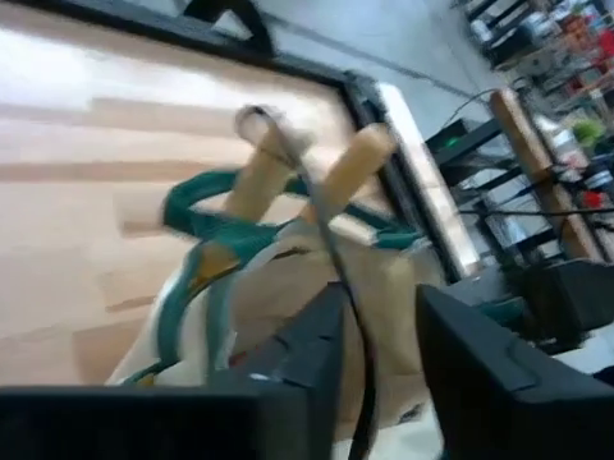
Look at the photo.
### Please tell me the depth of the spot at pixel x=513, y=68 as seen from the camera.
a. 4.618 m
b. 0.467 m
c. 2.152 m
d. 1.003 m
a

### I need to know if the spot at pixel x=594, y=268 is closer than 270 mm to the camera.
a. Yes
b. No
b

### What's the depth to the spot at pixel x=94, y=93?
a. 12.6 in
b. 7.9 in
a

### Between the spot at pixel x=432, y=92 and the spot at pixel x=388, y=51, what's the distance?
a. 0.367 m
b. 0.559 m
b

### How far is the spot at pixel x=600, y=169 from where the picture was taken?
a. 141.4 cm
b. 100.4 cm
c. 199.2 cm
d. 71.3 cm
a

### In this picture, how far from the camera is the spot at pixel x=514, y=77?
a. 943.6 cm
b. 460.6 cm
b

